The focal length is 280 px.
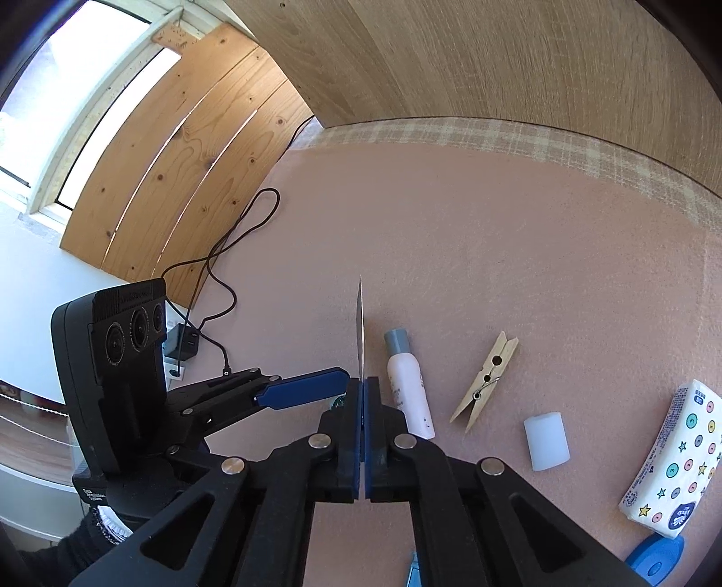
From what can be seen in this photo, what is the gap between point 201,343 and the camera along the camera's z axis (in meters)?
0.357

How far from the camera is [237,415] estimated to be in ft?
0.505

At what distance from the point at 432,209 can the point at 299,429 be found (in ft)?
0.685

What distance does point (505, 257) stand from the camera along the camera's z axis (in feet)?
0.532

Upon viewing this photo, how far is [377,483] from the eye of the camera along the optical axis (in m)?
0.067

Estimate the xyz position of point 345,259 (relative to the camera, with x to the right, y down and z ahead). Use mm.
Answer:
(-15, -47, 241)

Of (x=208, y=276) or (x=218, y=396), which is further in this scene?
(x=208, y=276)

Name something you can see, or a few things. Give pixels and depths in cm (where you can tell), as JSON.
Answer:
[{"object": "wooden clothespin", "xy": [485, 382], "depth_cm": 13.9}, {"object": "white bottle", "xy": [409, 384], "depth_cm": 15.7}, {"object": "white cap", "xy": [546, 440], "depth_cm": 10.8}, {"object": "blue lid", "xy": [657, 560]}, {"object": "tissue pack", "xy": [673, 456]}]

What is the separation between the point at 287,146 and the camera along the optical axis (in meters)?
0.411

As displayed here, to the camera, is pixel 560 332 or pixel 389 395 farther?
pixel 389 395

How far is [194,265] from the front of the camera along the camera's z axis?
1.275 feet

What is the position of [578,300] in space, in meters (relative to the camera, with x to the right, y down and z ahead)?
(0.127, -0.007, 0.128)

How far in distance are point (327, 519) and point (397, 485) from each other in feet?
0.516

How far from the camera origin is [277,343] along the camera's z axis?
0.848 ft

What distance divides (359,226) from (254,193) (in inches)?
10.71

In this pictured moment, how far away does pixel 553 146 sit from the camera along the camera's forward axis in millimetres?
158

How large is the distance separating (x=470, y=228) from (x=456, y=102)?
150 mm

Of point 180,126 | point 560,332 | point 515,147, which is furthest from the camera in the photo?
point 180,126
